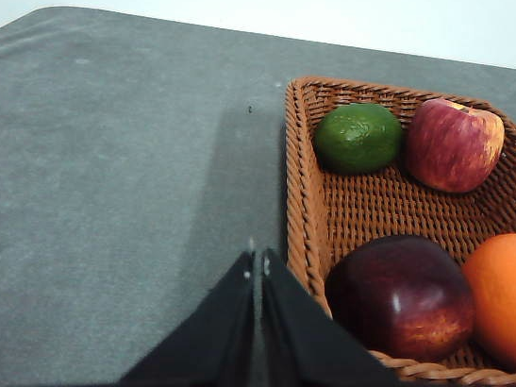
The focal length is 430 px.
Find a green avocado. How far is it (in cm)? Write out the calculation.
Location: (358, 136)
Edge pixels: (355, 103), (361, 174)
Size in the image = sqrt((361 - 355)^2 + (174 - 103)^2) = 71 px
Physical size: about 5.9 cm
Depth = focal length * physical size / size in the image = 430 * 5.9 / 71 = 35.7 cm
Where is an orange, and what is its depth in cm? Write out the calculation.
Location: (513, 298)
Edge pixels: (507, 234), (507, 361)
Size in the image = 361 - 234 = 127 px
Physical size: about 6.5 cm
Depth = focal length * physical size / size in the image = 430 * 6.5 / 127 = 22.0 cm
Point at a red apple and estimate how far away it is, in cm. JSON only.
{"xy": [455, 144], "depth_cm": 32.4}
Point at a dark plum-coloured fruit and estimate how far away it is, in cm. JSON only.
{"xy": [403, 296], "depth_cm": 19.0}
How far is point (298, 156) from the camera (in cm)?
28.4
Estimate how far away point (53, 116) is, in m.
0.407
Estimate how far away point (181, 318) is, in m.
0.241
